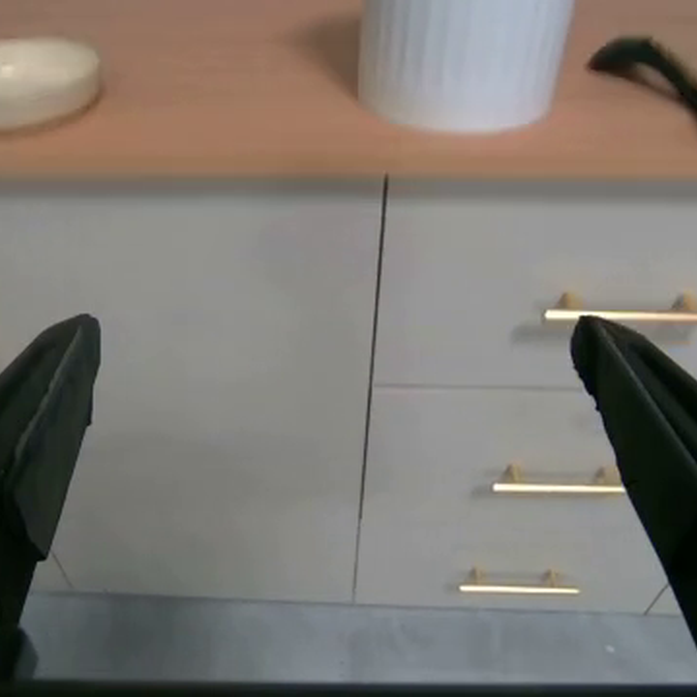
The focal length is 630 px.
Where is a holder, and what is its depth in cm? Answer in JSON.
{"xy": [467, 57], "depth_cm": 39.2}
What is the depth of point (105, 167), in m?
0.42
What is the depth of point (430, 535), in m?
0.80
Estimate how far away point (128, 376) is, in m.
0.60
